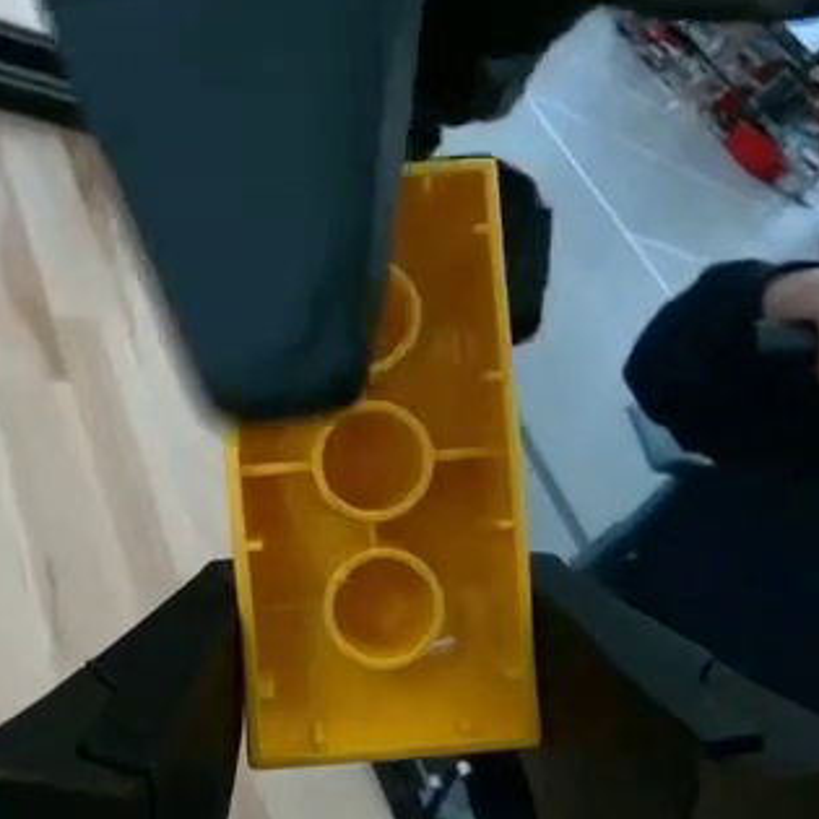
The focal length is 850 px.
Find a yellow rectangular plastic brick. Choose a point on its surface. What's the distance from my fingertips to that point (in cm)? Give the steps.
Where the fingertips would meet: pixel (369, 592), depth ≈ 11.0 cm
Yellow rectangular plastic brick: pixel (378, 513), depth ≈ 8.7 cm
Forward = object depth - fingertip depth = 8.7 - 11.0 = -2.3 cm
Right of the fingertips ≈ -0.1 cm
Down from the fingertips ≈ -1.2 cm
Distance = √(forward² + right² + down²) = √((-2.3)² + (-0.1)² + (-1.2)²) = 2.6 cm
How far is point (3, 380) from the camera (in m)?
0.415
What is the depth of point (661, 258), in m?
3.789
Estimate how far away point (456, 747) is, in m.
0.090
